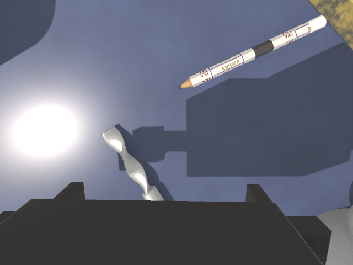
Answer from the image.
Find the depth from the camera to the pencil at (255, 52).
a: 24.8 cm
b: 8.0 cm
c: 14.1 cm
c
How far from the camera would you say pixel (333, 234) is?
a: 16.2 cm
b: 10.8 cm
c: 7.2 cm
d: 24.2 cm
a
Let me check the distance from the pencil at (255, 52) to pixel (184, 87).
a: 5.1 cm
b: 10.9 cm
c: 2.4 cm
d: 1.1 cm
a
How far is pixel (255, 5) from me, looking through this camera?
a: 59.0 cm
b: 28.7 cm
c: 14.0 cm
c
